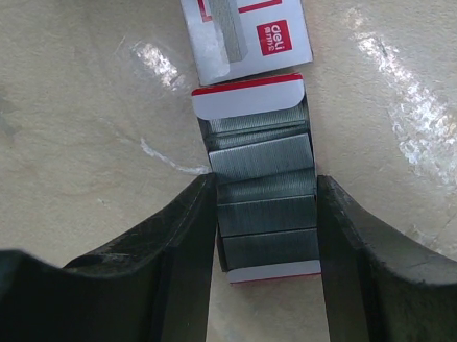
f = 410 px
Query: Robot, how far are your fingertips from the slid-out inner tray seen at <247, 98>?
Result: 3.4 cm
